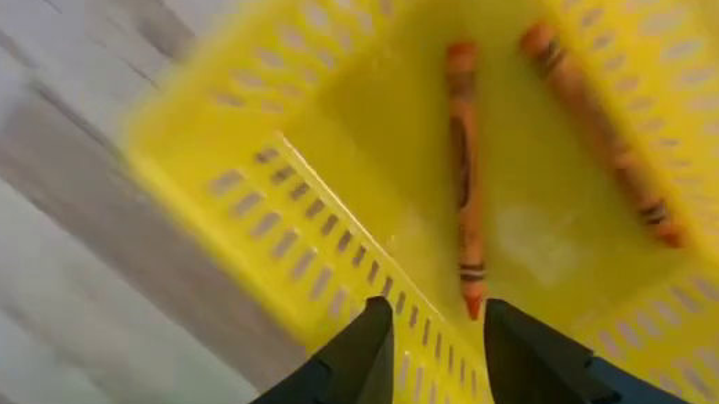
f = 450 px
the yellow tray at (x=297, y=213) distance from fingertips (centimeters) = 5.3
